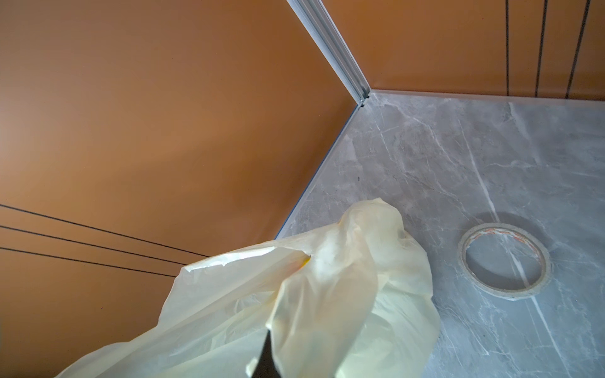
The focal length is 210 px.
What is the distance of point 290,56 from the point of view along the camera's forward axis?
1.712 feet

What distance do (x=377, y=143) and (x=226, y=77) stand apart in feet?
1.24

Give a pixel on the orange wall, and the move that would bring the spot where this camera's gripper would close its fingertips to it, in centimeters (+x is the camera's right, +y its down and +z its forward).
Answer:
(130,130), offset (-31.3, -14.4, 31.1)

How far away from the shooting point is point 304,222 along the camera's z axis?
1.905 ft

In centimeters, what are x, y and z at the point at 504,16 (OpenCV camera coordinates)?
(30.0, -22.3, 30.4)

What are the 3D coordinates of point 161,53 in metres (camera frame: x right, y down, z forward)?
(-0.246, -0.224, 0.391)

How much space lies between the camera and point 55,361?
1.559 ft

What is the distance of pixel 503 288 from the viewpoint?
290 mm

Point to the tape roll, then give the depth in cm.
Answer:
[504,262], 30.0 cm

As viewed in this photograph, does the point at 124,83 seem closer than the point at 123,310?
Yes

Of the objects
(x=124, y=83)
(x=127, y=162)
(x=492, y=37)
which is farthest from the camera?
(x=127, y=162)

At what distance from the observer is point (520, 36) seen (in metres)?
0.31

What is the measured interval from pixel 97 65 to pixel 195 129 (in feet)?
0.57

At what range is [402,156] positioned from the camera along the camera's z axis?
1.538 feet

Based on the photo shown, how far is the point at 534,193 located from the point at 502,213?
0.05 m

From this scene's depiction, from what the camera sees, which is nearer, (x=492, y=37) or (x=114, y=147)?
(x=492, y=37)

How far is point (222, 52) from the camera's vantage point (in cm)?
44.3

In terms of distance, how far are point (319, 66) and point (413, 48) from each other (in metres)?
0.23

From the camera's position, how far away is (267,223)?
0.66m
